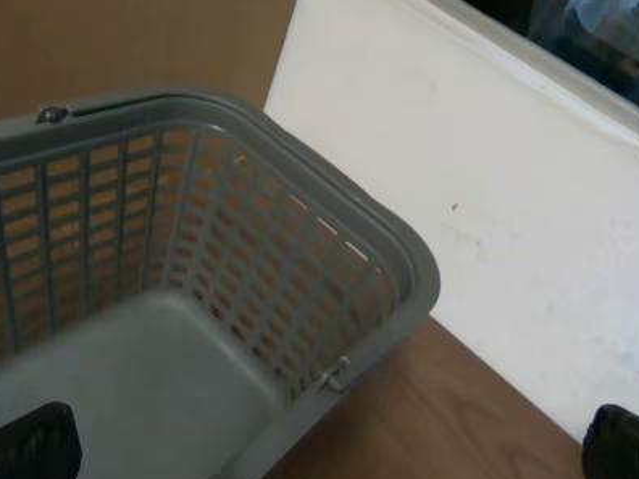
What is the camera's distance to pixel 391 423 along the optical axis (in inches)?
24.65

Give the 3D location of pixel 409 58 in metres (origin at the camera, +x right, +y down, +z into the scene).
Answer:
(0.114, -0.231, 0.671)

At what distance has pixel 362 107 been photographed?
29.13 inches

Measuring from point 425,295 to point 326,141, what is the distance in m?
0.467

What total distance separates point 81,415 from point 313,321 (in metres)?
0.236

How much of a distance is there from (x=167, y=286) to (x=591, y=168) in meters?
0.499

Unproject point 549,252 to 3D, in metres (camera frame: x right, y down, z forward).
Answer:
(0.284, 0.016, 0.641)

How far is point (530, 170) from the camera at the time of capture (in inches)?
24.48

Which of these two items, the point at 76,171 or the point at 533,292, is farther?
the point at 533,292

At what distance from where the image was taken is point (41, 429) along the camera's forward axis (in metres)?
0.084

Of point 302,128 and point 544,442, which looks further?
point 302,128

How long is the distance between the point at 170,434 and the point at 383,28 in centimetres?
54.4

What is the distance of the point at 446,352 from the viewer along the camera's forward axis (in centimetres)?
74.3

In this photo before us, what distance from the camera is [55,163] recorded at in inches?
17.06

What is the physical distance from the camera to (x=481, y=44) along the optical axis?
23.88 inches

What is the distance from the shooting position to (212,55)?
68.9 cm

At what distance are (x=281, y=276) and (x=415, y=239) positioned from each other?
0.153 meters

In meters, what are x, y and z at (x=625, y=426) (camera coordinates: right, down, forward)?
(0.049, 0.030, 0.083)

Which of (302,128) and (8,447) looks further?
(302,128)

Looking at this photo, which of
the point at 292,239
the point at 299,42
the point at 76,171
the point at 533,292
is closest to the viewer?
the point at 76,171

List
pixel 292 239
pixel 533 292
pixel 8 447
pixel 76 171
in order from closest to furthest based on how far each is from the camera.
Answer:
1. pixel 8 447
2. pixel 76 171
3. pixel 292 239
4. pixel 533 292

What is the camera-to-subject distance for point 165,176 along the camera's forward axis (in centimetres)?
52.0

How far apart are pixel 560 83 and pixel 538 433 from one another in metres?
0.448
